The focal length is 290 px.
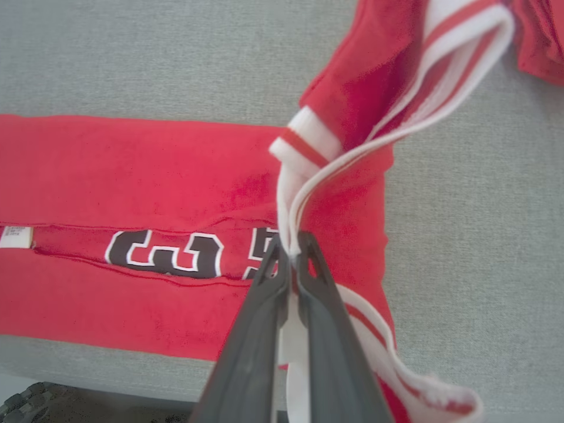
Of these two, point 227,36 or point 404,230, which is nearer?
point 404,230

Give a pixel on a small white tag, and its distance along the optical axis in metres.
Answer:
(15, 236), 0.224 metres

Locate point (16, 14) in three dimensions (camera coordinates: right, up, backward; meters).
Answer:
(-0.237, 0.176, -0.271)

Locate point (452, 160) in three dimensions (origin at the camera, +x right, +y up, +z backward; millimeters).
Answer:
(121, 36, -199)

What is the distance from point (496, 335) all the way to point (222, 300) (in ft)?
0.626

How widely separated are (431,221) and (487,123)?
8.4 cm

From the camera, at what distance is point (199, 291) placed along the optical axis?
0.195m

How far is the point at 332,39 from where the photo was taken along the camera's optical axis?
22.7 cm

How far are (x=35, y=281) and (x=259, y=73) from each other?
224 millimetres

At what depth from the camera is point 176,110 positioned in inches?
8.96

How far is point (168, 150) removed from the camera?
213 mm

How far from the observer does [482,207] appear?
192mm

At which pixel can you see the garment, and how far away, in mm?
[101, 170], 216 mm

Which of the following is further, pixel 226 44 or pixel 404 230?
pixel 226 44

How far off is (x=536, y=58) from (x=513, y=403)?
0.240 metres

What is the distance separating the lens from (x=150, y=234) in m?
0.210

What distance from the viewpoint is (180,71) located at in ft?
0.768

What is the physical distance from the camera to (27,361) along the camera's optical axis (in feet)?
0.739
